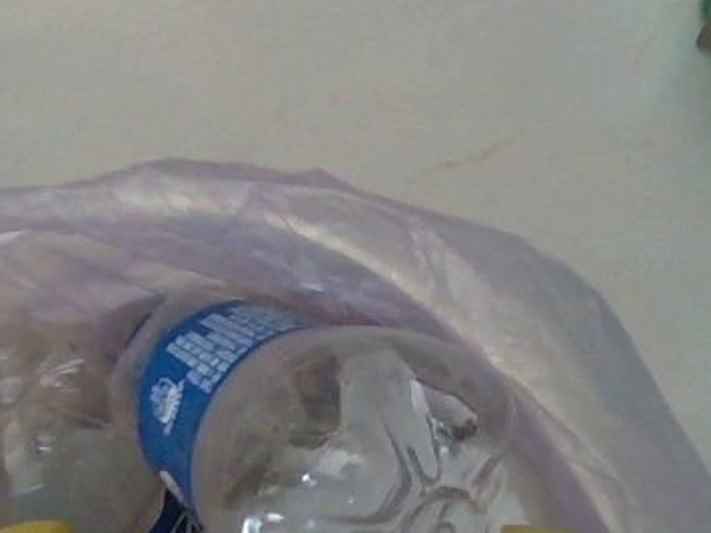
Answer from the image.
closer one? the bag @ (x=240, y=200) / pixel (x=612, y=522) pixel (x=612, y=522)
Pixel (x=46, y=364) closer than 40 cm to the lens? Yep.
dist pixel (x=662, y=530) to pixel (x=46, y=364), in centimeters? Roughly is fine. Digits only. 18
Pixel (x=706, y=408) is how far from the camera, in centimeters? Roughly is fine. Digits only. 41
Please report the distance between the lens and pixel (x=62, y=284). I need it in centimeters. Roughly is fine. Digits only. 22
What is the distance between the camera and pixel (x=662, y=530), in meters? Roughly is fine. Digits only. 0.13
